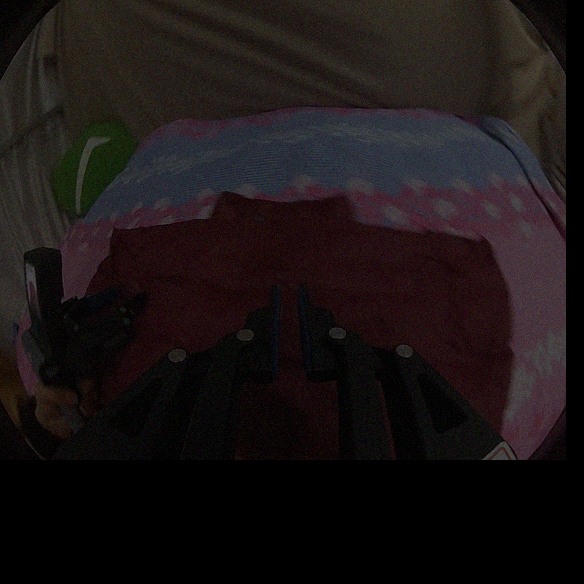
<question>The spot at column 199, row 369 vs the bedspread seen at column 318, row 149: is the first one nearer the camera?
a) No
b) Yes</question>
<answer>b</answer>
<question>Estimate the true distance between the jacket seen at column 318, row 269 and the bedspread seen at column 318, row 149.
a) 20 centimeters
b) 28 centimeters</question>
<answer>b</answer>
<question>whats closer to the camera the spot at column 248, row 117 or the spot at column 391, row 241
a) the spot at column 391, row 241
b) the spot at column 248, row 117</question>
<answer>a</answer>
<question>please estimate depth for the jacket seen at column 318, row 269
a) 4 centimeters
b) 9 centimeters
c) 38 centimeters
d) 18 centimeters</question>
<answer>d</answer>
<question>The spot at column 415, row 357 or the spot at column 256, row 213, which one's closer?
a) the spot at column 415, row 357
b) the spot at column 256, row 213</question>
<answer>a</answer>
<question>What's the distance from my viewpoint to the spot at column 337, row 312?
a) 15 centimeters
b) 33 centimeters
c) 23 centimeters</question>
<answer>a</answer>
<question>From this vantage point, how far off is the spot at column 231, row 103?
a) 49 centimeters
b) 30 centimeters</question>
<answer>a</answer>
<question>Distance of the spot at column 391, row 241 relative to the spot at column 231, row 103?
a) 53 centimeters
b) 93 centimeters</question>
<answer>a</answer>
